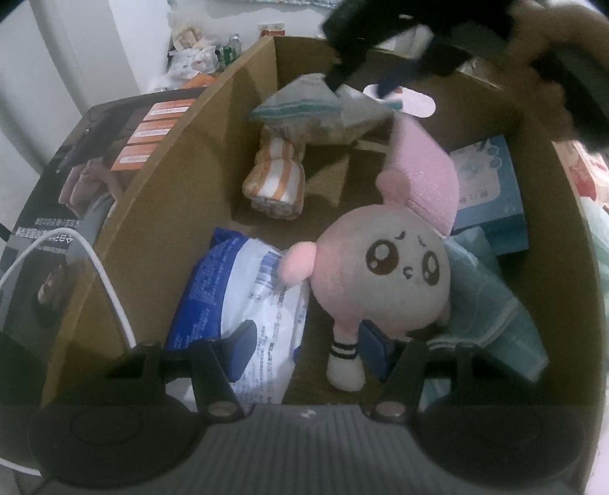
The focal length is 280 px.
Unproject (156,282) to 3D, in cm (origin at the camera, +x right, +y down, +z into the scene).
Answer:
(-9.2, 1.5, 15.0)

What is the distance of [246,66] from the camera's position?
0.629 ft

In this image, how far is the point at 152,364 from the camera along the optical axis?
0.247 ft

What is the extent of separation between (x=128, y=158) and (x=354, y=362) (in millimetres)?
425

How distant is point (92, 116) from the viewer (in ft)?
1.415

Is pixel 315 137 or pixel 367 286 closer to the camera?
pixel 367 286

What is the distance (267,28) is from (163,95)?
1.271m

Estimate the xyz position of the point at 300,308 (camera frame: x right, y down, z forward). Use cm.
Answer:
(-0.8, 3.3, 18.1)

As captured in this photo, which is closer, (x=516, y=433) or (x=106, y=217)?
(x=516, y=433)

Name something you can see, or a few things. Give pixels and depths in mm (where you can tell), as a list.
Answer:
- orange-striped rolled towel (276, 183): 222 mm
- blue-white pack (236, 289): 168 mm
- pink plush doll (385, 274): 154 mm
- dark printed carton (95, 179): 341 mm
- white cable (107, 282)
- cardboard box (183, 183): 160 mm

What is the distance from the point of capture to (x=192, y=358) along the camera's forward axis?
0.281 feet

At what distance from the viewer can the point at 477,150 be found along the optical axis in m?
0.246

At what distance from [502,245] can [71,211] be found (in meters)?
0.543

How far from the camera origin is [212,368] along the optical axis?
0.261 feet

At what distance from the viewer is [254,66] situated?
0.671 feet

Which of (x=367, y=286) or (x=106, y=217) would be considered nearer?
(x=367, y=286)

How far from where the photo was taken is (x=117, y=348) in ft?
0.386

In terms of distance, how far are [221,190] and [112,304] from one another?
4.95 inches
